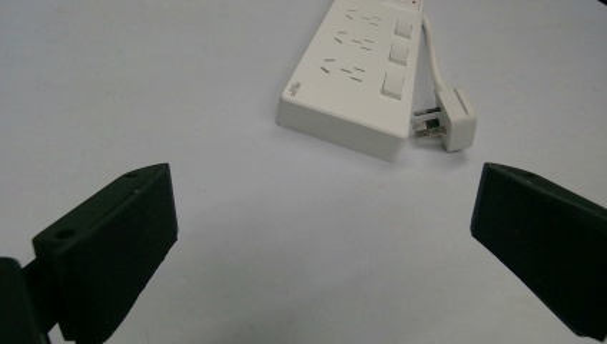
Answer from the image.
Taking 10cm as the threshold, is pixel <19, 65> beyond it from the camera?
yes

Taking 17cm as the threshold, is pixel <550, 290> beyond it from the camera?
no

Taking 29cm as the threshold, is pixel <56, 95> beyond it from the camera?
no

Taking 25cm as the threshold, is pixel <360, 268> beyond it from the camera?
no

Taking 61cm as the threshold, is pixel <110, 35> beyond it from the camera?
no

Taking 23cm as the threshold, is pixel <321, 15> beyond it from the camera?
yes

